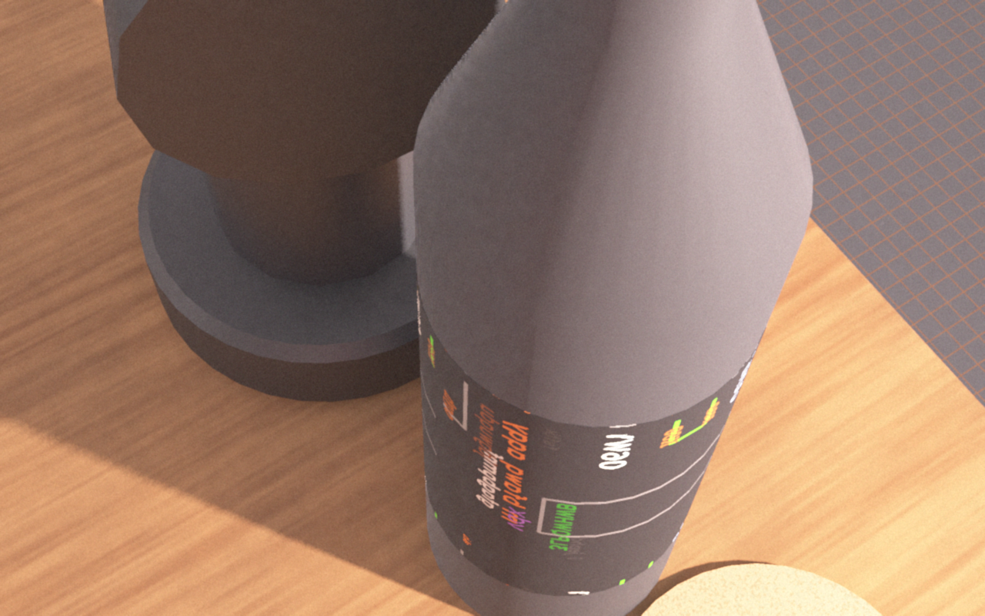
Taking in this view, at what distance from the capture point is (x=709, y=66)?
0.701 ft

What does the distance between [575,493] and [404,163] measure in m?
0.124

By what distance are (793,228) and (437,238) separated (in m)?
0.064

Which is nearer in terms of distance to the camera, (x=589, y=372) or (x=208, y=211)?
(x=589, y=372)

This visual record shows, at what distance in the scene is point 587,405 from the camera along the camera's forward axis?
0.267m

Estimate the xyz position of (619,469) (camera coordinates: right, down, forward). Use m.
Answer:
(0.027, 0.034, 0.295)

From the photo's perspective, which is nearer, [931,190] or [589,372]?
[589,372]

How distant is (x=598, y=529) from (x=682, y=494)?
0.023 m

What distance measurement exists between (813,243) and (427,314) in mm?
228

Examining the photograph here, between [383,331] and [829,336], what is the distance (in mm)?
151

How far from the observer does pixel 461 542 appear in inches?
14.51

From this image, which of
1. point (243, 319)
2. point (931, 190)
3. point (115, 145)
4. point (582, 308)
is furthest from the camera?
point (931, 190)

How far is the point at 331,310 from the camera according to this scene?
0.417 m

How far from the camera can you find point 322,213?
38.8cm

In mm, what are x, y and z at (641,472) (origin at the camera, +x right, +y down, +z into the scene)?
(32, 36, 299)

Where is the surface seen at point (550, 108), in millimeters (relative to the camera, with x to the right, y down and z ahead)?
(9, -32, 221)

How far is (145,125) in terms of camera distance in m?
0.313

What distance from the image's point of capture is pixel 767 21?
1690mm

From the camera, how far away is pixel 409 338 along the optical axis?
1.369 feet

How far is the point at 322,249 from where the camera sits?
1.325ft

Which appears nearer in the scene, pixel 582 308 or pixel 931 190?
pixel 582 308

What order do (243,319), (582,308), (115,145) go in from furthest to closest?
(115,145)
(243,319)
(582,308)

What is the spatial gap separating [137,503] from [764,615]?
7.55 inches
